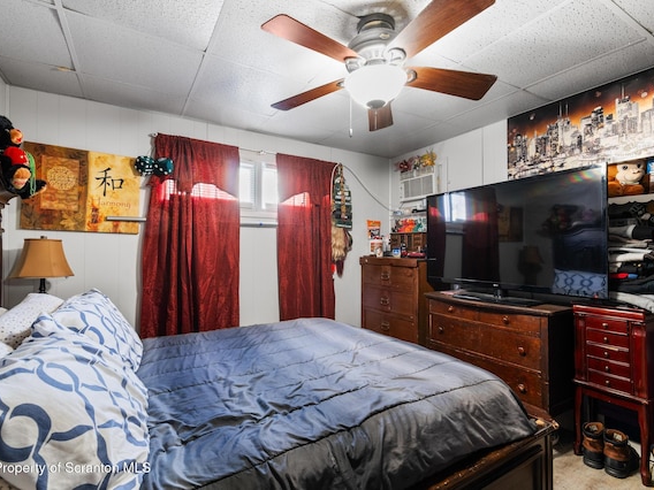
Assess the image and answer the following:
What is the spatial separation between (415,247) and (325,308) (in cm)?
124

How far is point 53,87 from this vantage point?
2443mm

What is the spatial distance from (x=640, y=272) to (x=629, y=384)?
69 centimetres

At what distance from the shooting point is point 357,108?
112 inches

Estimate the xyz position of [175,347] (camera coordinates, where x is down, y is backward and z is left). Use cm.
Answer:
(58, -183, 86)

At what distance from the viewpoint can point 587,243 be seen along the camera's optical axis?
219 centimetres

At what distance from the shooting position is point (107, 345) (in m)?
1.26

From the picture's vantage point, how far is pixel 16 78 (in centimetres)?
230

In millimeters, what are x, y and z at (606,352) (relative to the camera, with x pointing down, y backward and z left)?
(655, -2057, -1693)

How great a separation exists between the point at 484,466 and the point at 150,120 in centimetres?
337

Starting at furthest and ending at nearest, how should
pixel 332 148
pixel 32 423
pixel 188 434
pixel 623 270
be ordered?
1. pixel 332 148
2. pixel 623 270
3. pixel 188 434
4. pixel 32 423

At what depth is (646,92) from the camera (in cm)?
226

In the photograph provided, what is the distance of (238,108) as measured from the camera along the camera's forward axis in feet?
9.27

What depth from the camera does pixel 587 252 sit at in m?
2.20

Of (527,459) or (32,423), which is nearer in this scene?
(32,423)

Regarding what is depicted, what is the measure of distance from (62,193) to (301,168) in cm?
218

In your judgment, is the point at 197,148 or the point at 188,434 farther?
the point at 197,148

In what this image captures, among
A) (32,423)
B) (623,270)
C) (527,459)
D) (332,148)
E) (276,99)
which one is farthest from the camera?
(332,148)

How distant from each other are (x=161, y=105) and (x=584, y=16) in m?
2.94

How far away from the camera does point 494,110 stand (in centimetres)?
292

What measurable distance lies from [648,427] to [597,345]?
0.46 metres

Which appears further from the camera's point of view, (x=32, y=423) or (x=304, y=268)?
(x=304, y=268)

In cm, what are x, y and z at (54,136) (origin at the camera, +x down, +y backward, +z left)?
(-87, -254, 219)
